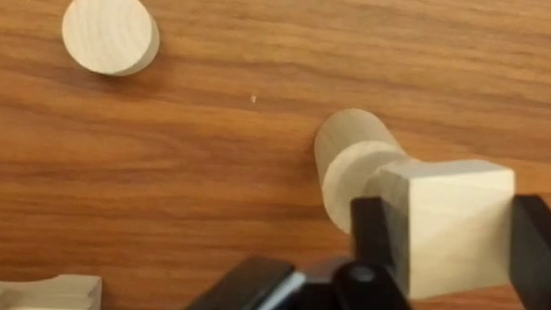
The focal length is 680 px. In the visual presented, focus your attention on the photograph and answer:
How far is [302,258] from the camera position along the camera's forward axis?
275 millimetres

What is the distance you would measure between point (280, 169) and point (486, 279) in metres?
0.12

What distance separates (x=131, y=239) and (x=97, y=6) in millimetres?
91

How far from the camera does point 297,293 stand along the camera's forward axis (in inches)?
4.76

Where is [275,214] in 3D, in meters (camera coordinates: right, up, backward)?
(0.001, -0.024, -0.273)

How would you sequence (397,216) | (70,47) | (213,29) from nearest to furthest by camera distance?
(397,216), (70,47), (213,29)

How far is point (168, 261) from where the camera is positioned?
0.894 ft

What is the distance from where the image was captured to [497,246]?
164 mm

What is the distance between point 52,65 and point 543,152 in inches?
7.86

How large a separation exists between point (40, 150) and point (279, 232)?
0.10 metres

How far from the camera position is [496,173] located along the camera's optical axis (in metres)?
0.16

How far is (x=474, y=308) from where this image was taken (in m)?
0.28

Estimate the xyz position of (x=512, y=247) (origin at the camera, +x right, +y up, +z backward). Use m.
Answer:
(0.059, -0.023, -0.162)

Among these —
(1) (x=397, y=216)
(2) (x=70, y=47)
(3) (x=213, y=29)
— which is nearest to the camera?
(1) (x=397, y=216)

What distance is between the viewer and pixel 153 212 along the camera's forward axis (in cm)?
27.1

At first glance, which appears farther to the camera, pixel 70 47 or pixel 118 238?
pixel 118 238

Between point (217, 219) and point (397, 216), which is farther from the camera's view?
point (217, 219)

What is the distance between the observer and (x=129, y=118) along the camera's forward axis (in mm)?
267

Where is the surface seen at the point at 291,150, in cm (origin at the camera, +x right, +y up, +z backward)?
(0.7, 0.2, -27.1)

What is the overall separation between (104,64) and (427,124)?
12.7cm

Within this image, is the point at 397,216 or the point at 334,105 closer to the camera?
the point at 397,216

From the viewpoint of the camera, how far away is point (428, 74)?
27.2 cm

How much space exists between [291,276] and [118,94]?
0.537 feet
